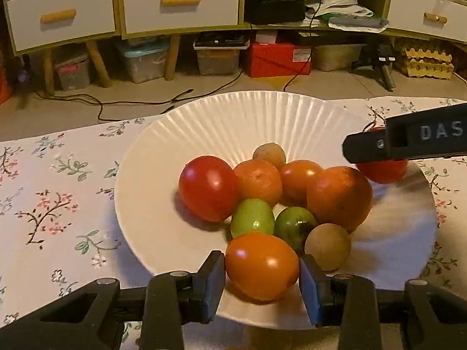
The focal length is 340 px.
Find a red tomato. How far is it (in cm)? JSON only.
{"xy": [207, 181], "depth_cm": 19.1}
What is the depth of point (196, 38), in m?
1.022
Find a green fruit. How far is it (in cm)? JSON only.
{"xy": [252, 215], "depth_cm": 19.4}
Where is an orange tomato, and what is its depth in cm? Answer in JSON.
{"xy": [262, 266], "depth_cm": 14.0}
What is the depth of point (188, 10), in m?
0.914
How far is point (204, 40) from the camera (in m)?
1.024
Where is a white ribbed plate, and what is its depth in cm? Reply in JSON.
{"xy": [227, 126], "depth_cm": 26.6}
